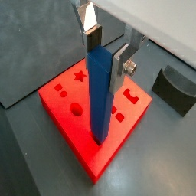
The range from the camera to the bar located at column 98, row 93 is 15.8 centimeters.
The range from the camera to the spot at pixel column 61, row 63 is 42.7 centimeters.
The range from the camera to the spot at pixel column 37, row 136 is 31.2 centimeters.
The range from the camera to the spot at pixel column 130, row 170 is 28.9 centimeters.
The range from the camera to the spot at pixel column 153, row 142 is 32.8 centimeters.
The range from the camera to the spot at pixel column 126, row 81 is 36.9 centimeters.
